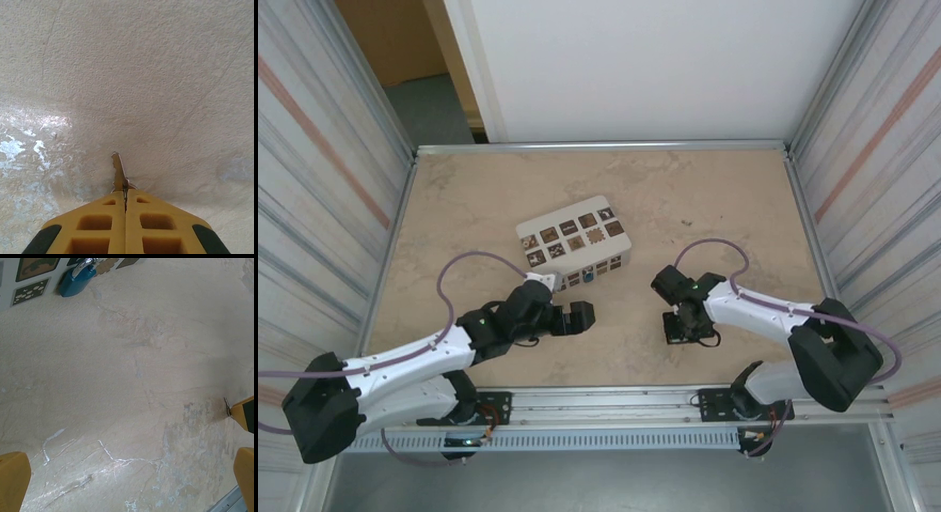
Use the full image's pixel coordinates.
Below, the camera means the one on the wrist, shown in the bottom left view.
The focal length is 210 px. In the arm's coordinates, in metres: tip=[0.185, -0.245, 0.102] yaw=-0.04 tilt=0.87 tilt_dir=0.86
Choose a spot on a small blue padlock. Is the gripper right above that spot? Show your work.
Small blue padlock: at (78, 279)
Where the gripper would land: (64, 443)
Offset right in the image ~ -0.010 m, ignoring height (the point only appears right of the landing spot because of the viewpoint)
Offset up in the image ~ 0.119 m
Image right, in the arm's axes = (cos(yaw), sin(yaw)) = (cos(-0.04), sin(-0.04)) = (0.999, -0.040)
Image up, in the arm's axes = (-sin(yaw), cos(yaw)) = (0.040, 0.999)
Move = offset right * image right + offset up * image up = -0.010 * (0.999, -0.040) + 0.119 * (0.040, 0.999) = (-0.005, 0.119) m
Goal = tip + move = (0.185, -0.245) + (-0.005, 0.119) = (0.180, -0.126) m
Length of the move = sqrt((-0.005)**2 + 0.119**2) = 0.119 m
Lined up (within 0.02 m)? 0.119 >= 0.02, so no
